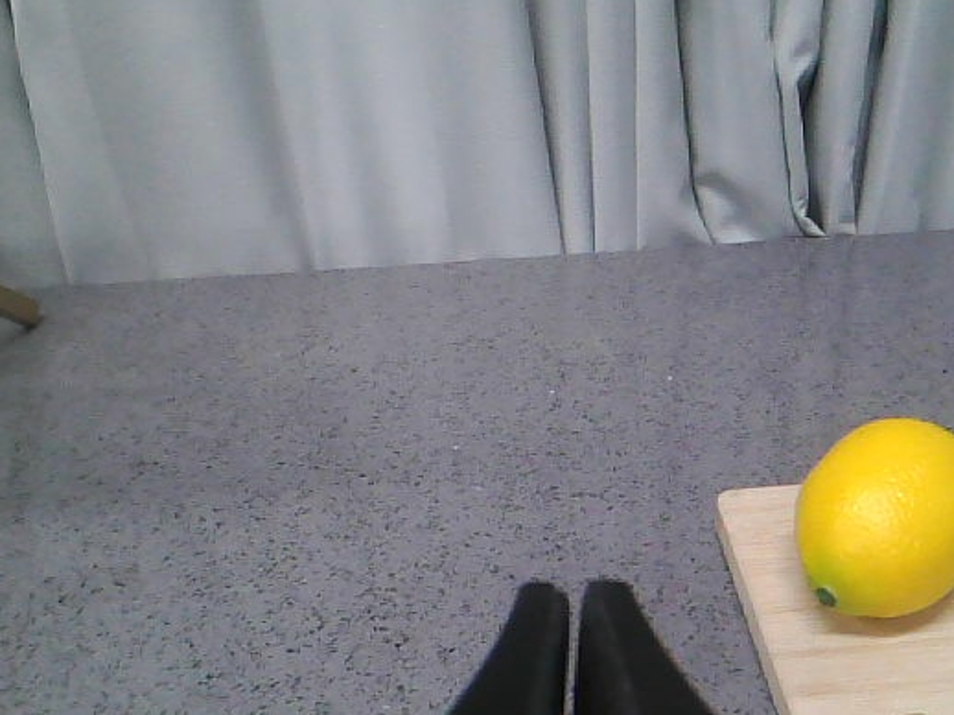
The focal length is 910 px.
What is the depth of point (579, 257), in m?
0.709
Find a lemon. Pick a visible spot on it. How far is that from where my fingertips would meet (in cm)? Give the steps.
Where the fingertips would meet: at (572, 647), depth ≈ 11.6 cm
Lemon: at (895, 504), depth ≈ 32.9 cm
Ahead = object depth − fingertip depth = 32.9 − 11.6 = 21.3 cm
Right of the fingertips ≈ 11.6 cm
Down from the fingertips ≈ 0.9 cm
Distance = √(ahead² + right² + down²) = √(21.3² + 11.6² + 0.9²) = 24.3 cm
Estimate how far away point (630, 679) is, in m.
0.089
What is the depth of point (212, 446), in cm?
51.0
